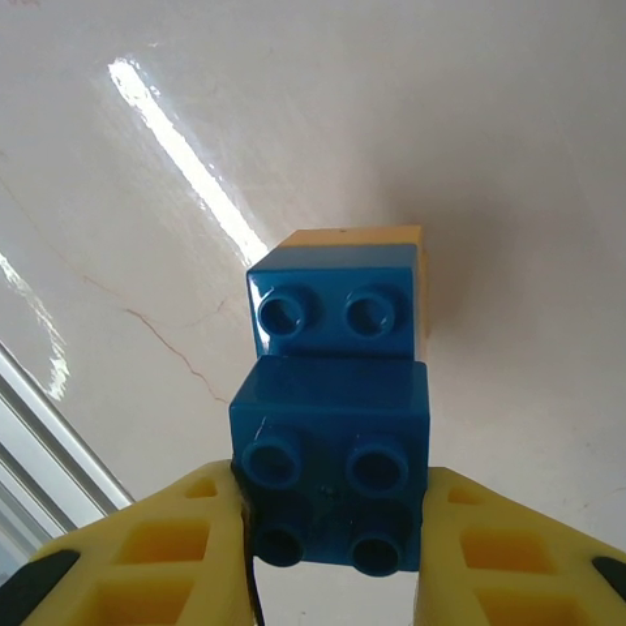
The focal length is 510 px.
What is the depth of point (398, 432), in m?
0.079
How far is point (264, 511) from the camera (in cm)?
8.1
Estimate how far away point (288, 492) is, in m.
0.086
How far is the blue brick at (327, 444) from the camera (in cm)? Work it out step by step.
True size ≈ 3.5 cm
Endpoints: (325, 562), (330, 359)
Size in the image = √((330 - 325)² + (562 - 359)²) = 203 px
Distance from the camera = focal length × true size / size in the image = 510 × 3.5 / 203 = 8.8 cm
